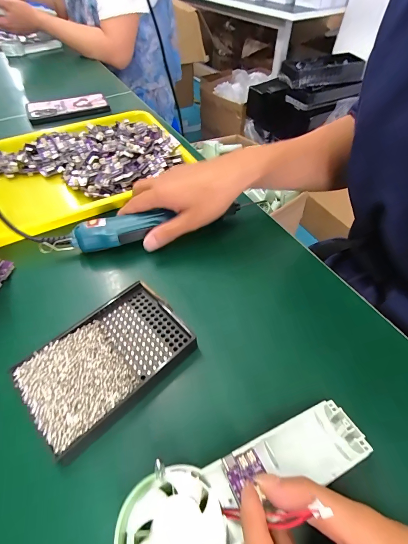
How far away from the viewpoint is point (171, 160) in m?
0.411

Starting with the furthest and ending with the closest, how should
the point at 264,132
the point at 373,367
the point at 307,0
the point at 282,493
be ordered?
the point at 264,132 → the point at 307,0 → the point at 373,367 → the point at 282,493

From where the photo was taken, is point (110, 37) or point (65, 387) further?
point (110, 37)

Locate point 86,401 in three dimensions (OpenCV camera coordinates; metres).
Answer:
(-0.093, 0.102, 0.216)

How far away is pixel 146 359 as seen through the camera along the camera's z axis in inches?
9.64

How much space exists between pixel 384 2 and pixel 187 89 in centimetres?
105.6

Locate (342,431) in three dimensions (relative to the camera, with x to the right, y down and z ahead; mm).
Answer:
(107, 123, 212)

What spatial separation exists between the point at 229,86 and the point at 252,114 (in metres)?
0.221

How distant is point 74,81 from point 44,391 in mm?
928

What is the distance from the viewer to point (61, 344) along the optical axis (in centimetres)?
24.4

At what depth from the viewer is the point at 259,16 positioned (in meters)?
1.059

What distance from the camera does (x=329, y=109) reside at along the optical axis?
3.629 ft

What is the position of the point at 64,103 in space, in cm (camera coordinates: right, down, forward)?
(-29.2, -35.2, 57.3)

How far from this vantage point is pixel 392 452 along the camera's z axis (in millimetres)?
246

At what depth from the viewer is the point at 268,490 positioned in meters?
0.165

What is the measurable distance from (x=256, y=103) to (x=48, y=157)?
119.8cm

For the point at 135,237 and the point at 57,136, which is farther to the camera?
the point at 57,136

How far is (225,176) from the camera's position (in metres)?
0.293

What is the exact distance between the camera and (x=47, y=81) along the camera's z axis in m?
0.792

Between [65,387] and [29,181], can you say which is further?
[29,181]

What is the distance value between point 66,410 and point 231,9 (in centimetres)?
137.4

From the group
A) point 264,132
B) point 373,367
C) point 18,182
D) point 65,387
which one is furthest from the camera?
point 264,132

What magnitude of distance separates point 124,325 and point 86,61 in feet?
2.841
